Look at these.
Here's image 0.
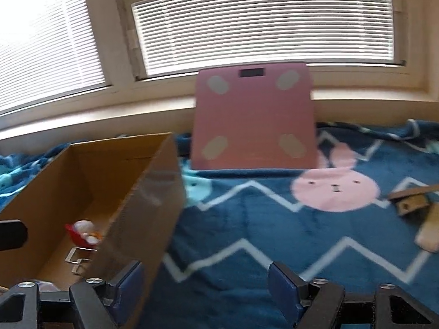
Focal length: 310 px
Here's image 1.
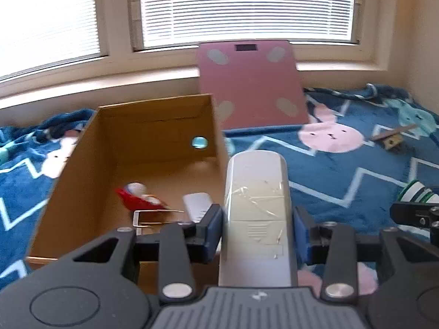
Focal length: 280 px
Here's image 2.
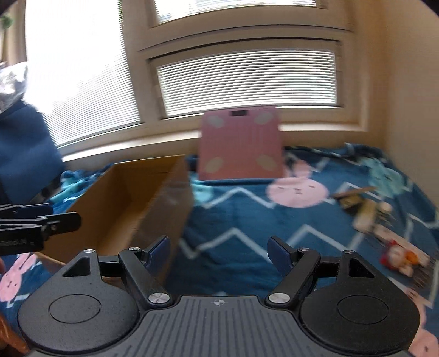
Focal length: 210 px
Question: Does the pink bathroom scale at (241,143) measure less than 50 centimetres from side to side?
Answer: Yep.

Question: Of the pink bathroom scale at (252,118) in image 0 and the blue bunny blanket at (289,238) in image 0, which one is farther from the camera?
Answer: The pink bathroom scale.

